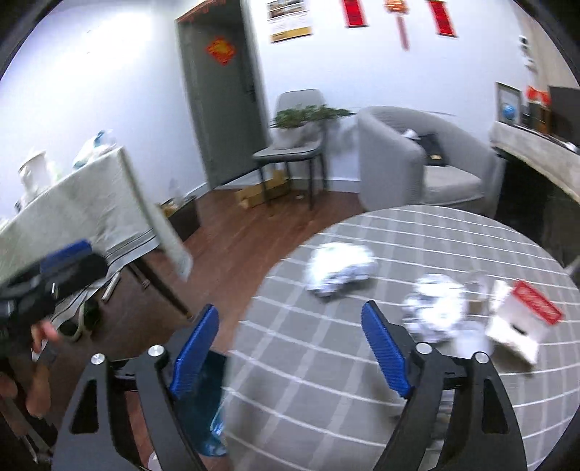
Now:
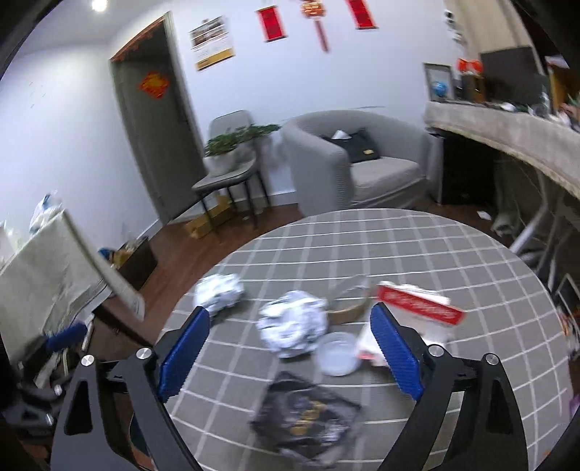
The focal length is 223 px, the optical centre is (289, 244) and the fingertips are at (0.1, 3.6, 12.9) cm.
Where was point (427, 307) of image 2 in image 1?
[542, 306]
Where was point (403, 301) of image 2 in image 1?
[529, 298]
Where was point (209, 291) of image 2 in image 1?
[335, 260]
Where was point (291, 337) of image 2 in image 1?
[448, 320]
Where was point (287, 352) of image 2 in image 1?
[437, 336]
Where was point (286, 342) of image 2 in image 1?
[444, 324]
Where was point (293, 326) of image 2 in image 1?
[451, 308]
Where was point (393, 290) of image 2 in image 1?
[526, 285]
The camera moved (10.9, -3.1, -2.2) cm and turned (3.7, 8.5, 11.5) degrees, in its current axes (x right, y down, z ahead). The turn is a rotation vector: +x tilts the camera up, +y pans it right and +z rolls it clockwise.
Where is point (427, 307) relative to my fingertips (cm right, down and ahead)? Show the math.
Same point in image 1: (542, 306)
Lens distortion: too large to triangulate
Depth by eye: about 13.9 cm
Right of the camera: about 10.3 cm
Down from the camera: about 4.7 cm
From the fingertips = (right, down, depth) - fingertips = (10.3, 4.7, 13.9) - (0.1, 3.6, 12.9) = (10.2, 1.1, 1.0) cm
Would the fingertips close on that exact spot? no
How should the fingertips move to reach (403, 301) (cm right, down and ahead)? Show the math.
Same point in image 1: (529, 298)
Lens distortion: too large to triangulate
Depth by eye: about 14.9 cm
Right of the camera: about 8.7 cm
Down from the camera: about 4.4 cm
From the fingertips = (right, down, depth) - fingertips = (8.7, 4.4, 14.9) - (0.1, 3.6, 12.9) = (8.6, 0.8, 2.0) cm
Would the fingertips close on that exact spot? no
